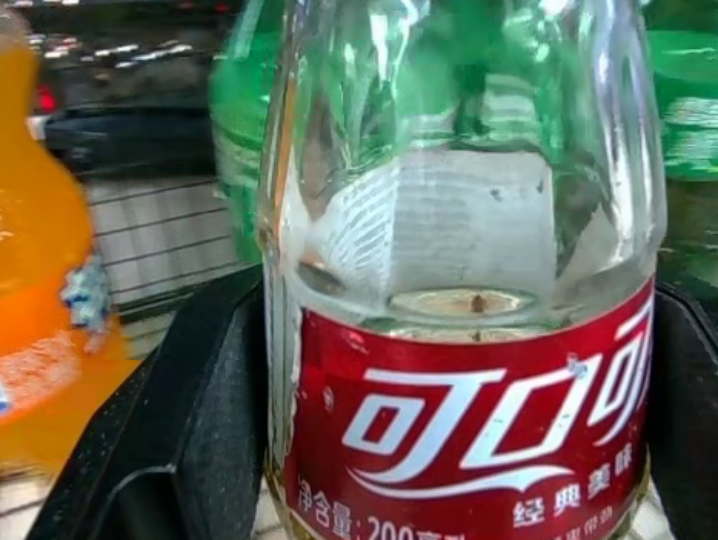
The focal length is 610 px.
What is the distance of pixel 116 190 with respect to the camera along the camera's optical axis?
323mm

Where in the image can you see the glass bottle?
(466, 253)

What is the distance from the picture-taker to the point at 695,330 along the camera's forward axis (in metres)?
0.07

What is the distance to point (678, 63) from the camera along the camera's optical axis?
0.18 m

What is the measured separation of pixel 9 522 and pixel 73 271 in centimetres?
7.1

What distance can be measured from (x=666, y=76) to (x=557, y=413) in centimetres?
15.5

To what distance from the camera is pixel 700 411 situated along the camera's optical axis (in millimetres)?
69

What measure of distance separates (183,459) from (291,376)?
16 mm

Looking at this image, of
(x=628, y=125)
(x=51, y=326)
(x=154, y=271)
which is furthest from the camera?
(x=154, y=271)

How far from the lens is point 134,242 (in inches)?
11.11

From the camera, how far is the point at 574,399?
0.07 meters

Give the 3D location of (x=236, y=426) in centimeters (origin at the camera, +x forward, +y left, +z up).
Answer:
(7.6, 1.5, -1.9)

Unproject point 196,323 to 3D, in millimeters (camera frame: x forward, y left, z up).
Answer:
(77, 20, -7)

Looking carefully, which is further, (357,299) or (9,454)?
(9,454)

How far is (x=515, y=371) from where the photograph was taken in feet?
0.21

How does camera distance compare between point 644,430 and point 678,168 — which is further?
point 678,168

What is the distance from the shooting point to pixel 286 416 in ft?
0.25
